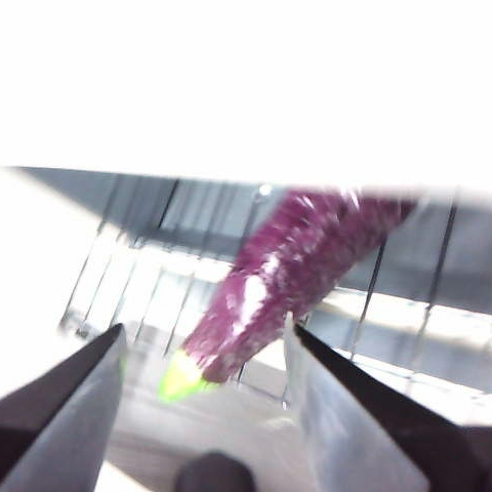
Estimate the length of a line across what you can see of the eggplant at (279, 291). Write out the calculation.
Actual span ≈ 3.7 cm
Edge pixels: (240, 250), (304, 316)
Span in pixels = √((304 − 240)² + (316 − 250)²) = 92 px
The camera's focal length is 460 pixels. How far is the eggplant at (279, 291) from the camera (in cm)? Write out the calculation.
Depth = focal length × actual span ÷ span in pixels = 460 × 3.7 ÷ 92 = 18.5 cm
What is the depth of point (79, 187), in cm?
29.6
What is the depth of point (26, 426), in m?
0.065
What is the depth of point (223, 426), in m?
0.289
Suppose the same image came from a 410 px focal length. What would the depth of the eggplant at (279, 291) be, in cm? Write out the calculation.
Depth = focal length × actual span ÷ span in pixels = 410 × 3.7 ÷ 92 = 16.5 cm
